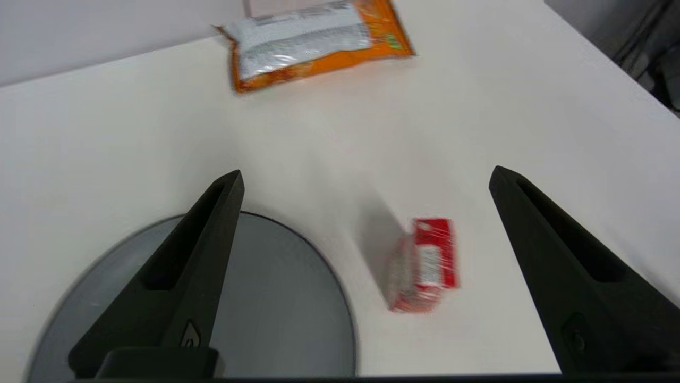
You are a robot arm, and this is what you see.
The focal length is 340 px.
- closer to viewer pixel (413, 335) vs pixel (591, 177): pixel (413, 335)
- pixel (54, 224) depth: 30.5 centimeters
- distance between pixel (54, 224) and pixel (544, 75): 56.9 centimeters
